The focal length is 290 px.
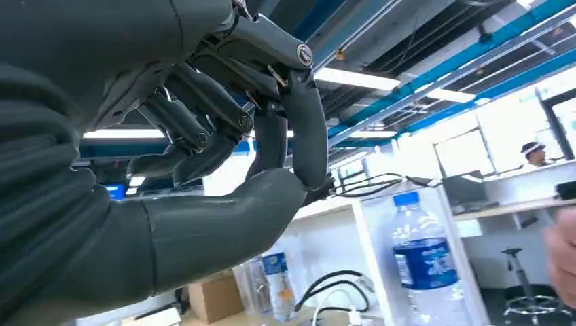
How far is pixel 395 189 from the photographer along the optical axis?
0.378m

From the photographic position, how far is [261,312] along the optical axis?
82.0 centimetres

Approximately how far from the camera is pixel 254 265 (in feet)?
2.826
